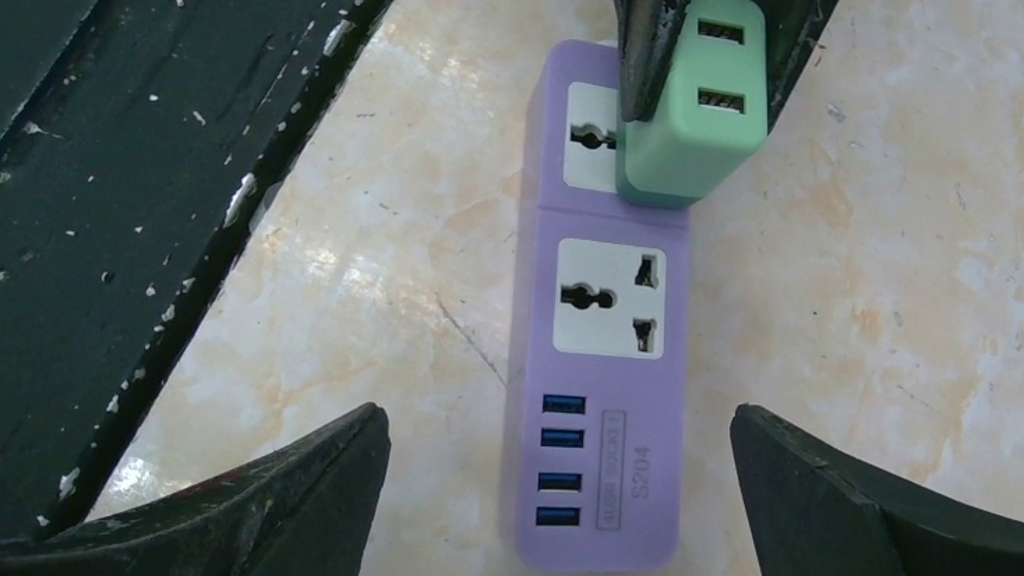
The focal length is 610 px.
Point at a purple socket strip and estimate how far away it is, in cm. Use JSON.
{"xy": [597, 359], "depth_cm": 17.6}
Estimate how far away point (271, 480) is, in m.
0.096
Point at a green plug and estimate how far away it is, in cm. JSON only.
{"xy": [680, 152], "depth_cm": 14.6}
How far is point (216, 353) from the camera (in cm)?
18.3
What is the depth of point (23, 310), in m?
0.171
